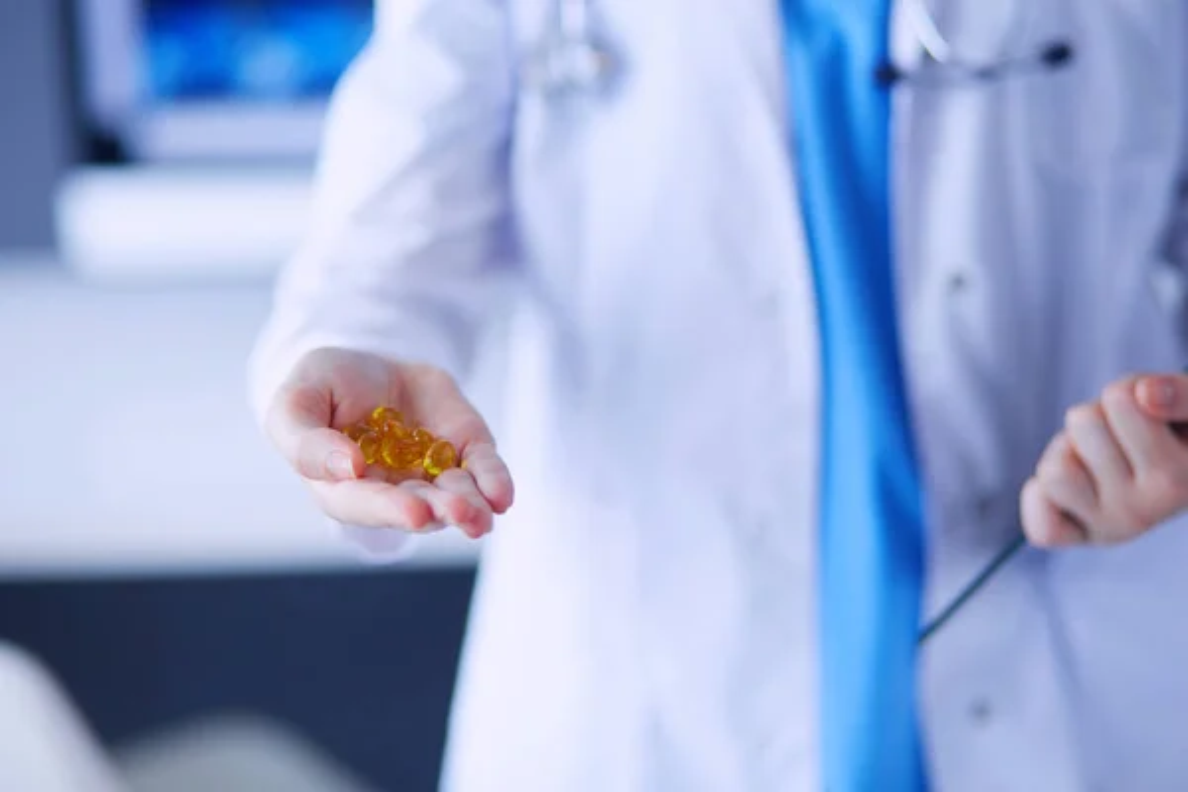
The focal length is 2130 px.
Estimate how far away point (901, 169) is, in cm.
107.3
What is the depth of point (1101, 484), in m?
0.914
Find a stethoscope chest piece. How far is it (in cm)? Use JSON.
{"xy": [569, 68], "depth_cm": 109.0}
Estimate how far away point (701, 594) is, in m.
1.098
